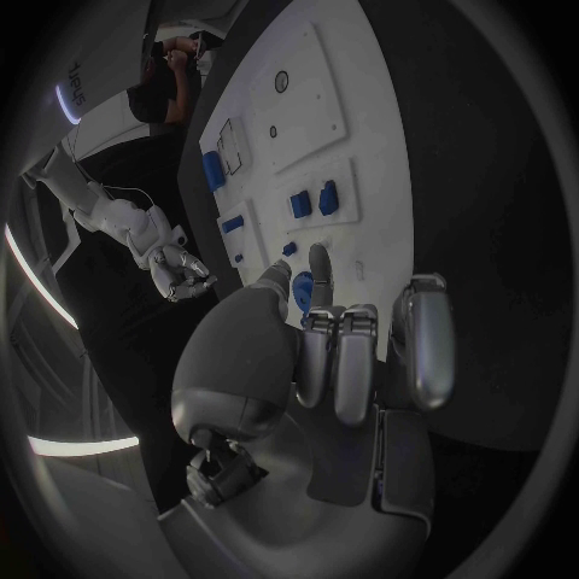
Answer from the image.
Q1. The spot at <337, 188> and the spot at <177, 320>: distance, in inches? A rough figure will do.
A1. 53

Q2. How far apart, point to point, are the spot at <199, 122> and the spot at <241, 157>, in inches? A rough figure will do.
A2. 9

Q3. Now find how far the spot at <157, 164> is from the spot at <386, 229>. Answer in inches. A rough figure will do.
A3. 70

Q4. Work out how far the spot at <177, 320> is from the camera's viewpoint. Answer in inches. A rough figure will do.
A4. 43

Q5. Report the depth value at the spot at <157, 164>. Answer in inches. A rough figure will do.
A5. 40

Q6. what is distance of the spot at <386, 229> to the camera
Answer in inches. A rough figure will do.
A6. 6

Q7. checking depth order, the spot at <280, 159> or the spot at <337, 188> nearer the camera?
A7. spot at <337, 188>

